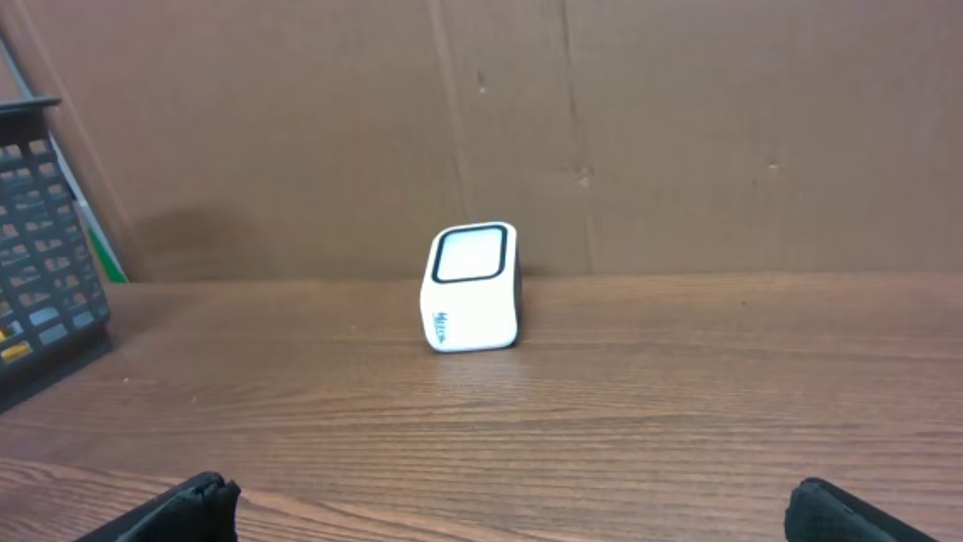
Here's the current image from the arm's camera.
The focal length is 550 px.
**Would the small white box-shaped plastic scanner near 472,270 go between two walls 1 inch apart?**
No.

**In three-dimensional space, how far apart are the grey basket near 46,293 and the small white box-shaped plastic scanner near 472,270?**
18.1 inches.

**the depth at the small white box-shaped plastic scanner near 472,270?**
20.8 inches.

